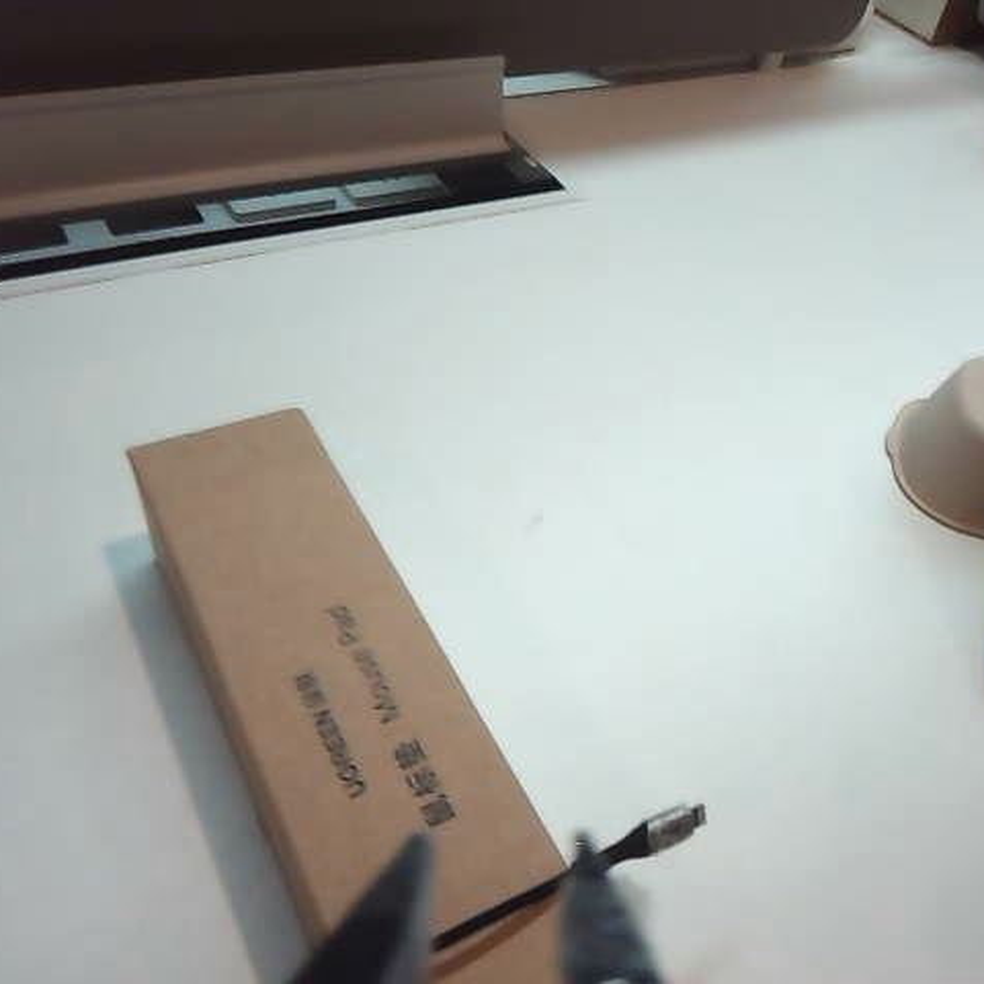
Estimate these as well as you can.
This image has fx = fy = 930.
How far is the box near (363,743) laterally from where the fingertips are? Use centimeters.
=> left 6
What forward advance puts the fingertips level with the box near (363,743)? Use centimeters. Just the number.
=> 15
